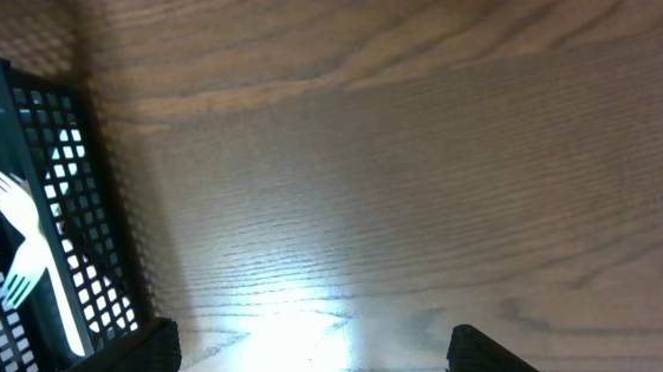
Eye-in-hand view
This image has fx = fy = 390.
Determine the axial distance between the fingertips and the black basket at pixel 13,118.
Approx. 15.2 centimetres.
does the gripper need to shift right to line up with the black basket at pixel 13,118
no
